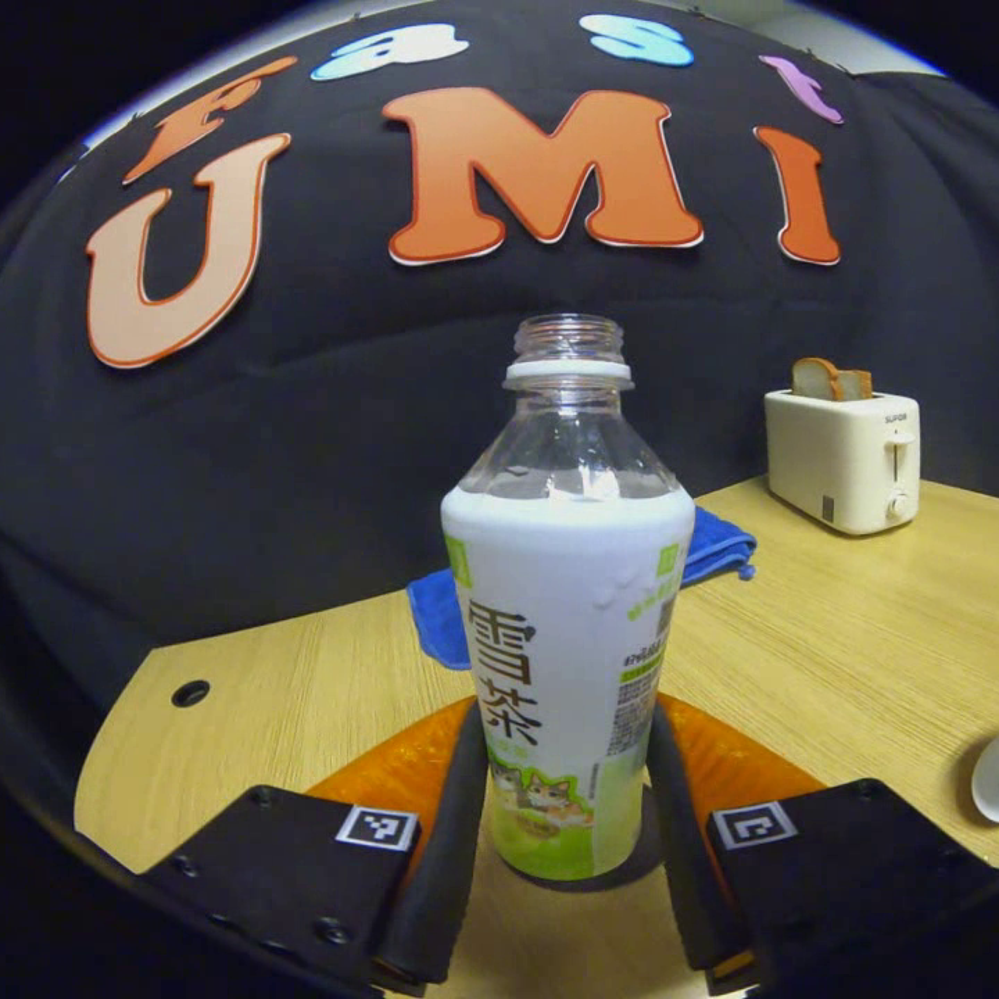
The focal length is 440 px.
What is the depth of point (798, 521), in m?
0.45
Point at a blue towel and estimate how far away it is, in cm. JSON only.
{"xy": [723, 545], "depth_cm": 38.5}
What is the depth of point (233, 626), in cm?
39.5
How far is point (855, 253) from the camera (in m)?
0.47
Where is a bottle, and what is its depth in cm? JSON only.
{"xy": [569, 511], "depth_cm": 7.3}
